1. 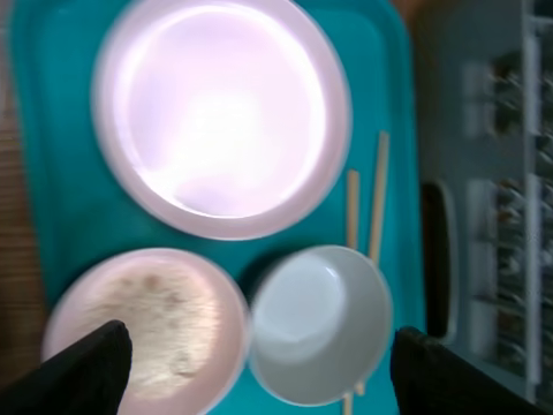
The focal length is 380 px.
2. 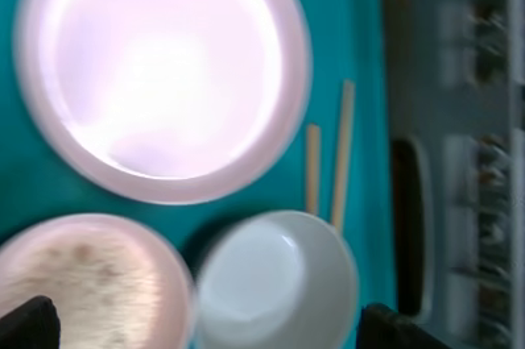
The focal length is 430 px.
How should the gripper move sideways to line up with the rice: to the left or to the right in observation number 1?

Left.

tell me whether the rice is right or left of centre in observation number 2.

Left.

